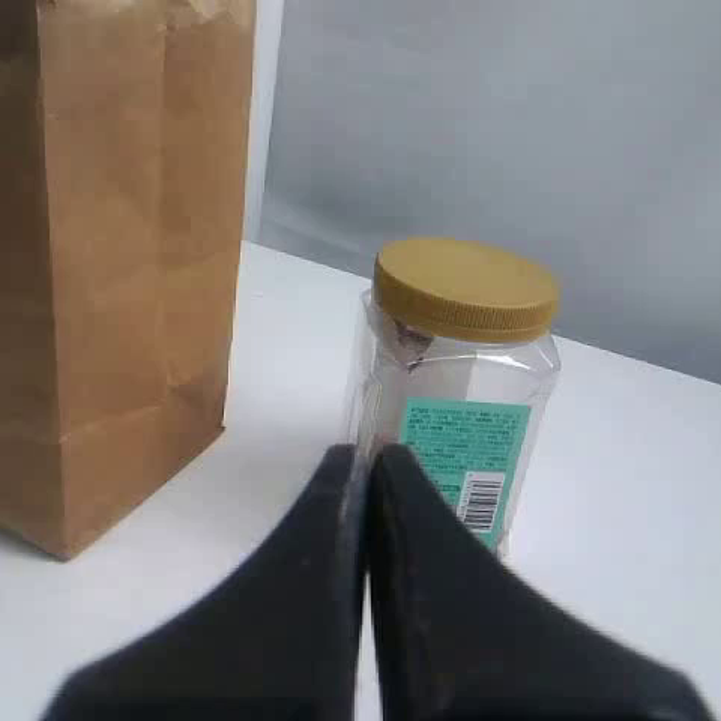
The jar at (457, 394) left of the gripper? no
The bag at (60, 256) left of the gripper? yes
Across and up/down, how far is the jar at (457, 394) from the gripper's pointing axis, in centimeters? right: 4.8cm, down: 7.5cm
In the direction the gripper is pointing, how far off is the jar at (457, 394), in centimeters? 21.2cm
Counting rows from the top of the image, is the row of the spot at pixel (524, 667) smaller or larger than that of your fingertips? larger
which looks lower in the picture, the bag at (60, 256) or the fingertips the fingertips
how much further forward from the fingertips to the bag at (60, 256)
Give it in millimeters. 197mm
